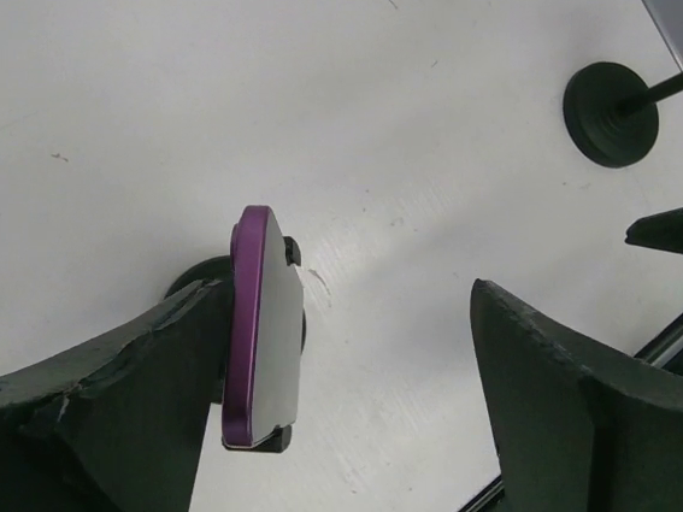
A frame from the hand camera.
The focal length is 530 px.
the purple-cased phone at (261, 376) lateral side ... Left
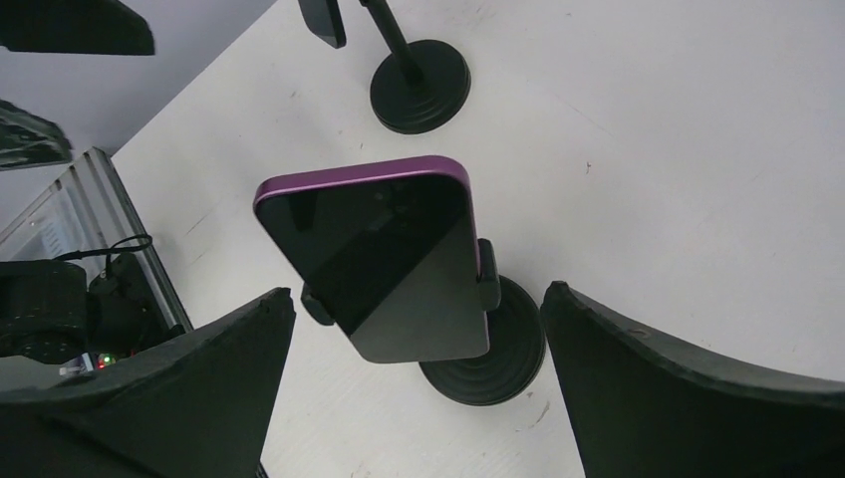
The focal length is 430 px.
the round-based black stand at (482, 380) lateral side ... Right
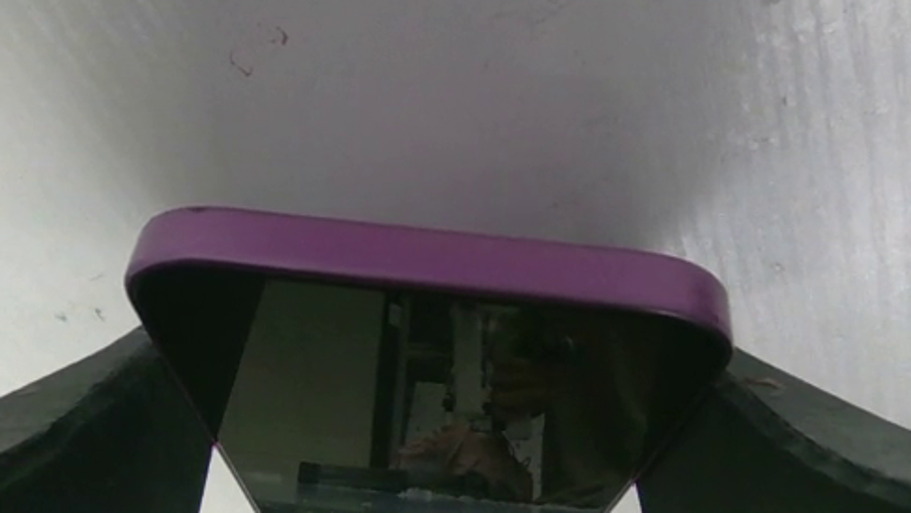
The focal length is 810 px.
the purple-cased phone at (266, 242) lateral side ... Left
